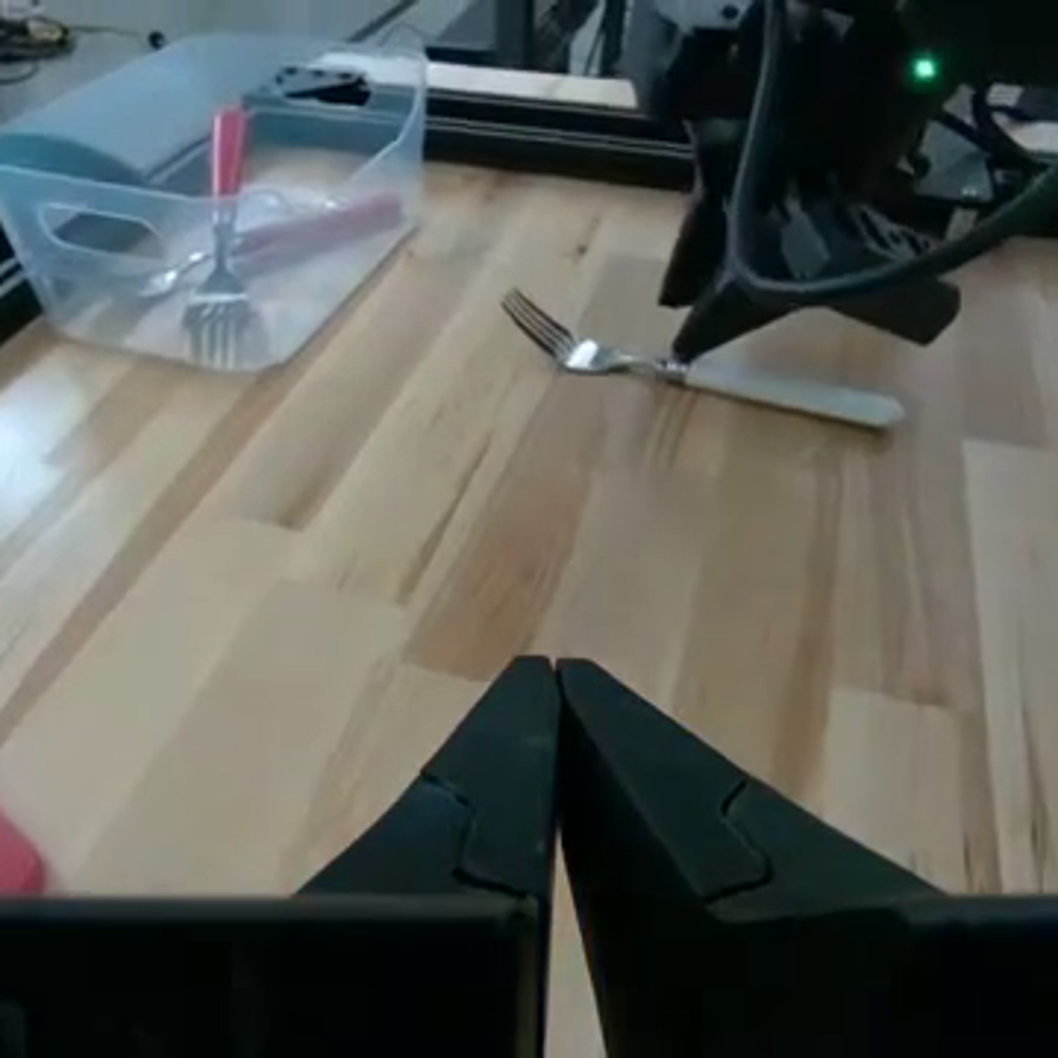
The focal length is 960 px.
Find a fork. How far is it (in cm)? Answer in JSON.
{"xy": [868, 409], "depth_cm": 37.8}
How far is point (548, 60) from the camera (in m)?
1.714
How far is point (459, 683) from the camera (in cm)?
28.5
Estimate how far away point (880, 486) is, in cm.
35.1
